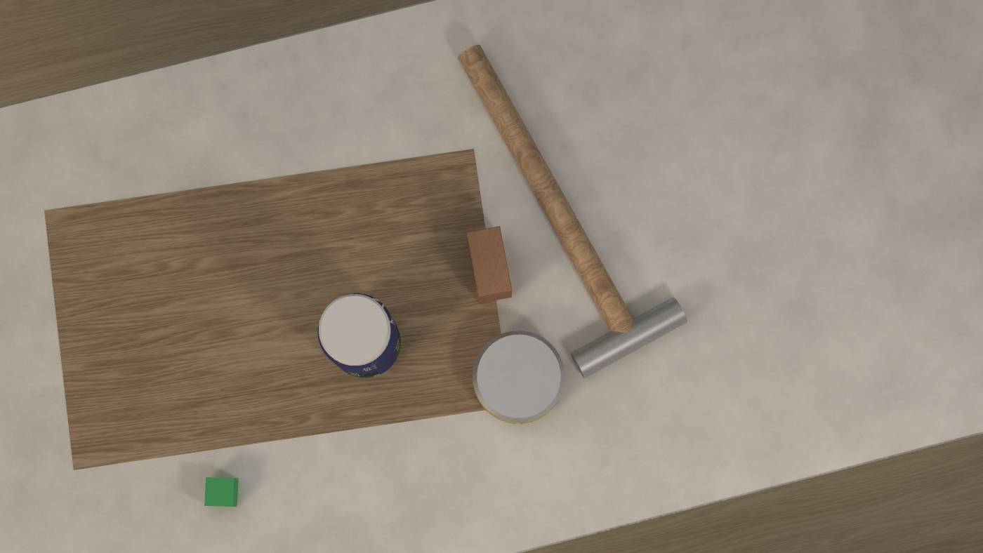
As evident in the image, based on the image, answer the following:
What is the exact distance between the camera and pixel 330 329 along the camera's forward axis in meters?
1.45

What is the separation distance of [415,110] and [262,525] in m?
0.42

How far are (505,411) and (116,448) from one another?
1.201 feet

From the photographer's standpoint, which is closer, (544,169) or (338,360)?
(338,360)

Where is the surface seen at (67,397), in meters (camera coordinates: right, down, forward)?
(-0.398, 0.114, 1.580)

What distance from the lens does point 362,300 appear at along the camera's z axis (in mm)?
1458

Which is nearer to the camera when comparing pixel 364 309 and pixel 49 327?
pixel 364 309

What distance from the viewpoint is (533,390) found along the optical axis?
1545 mm

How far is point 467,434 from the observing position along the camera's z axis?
157.6 cm

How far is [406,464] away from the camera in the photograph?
1572 millimetres

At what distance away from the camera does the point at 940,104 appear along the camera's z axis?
1.62m

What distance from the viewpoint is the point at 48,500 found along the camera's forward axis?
1568 millimetres

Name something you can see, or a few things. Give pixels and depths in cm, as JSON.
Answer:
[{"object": "hammer", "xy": [569, 231], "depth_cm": 157.4}, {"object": "box", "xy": [489, 264], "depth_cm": 153.6}]

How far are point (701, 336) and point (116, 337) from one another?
21.74 inches

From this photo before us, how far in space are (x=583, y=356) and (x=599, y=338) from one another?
2.4 cm

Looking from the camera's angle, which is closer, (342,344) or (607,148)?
(342,344)

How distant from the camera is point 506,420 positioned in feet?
5.07

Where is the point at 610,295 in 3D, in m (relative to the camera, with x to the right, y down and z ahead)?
(0.111, 0.017, 1.567)
